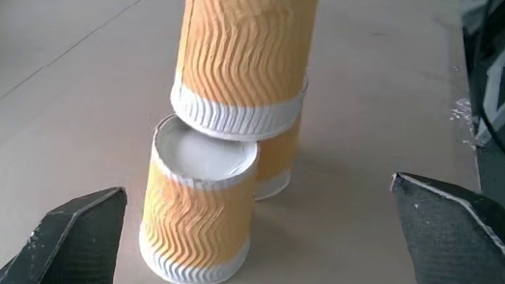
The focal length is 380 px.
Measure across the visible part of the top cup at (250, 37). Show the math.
Real size: about 5.9 cm
Edges: (182, 27), (309, 46)
Size in pixels = sqrt((309 - 182)^2 + (46 - 27)^2) = 128 px
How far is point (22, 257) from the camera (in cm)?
6.5
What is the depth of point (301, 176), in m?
0.295
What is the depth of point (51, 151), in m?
0.282
